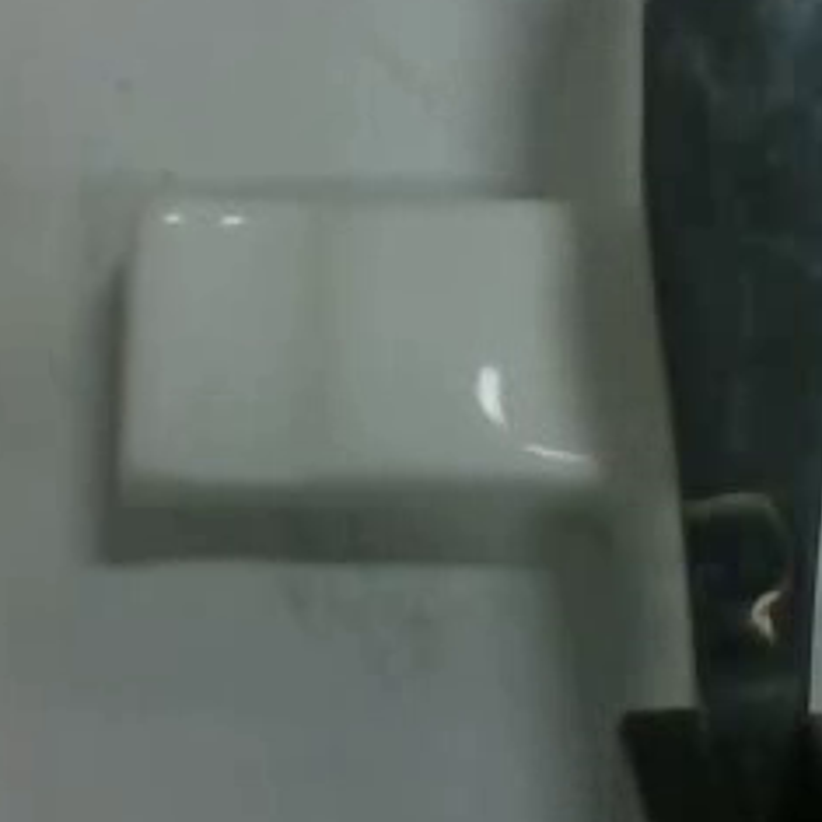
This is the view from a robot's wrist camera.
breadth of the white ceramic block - 0.031 meters
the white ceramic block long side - 0.049 meters
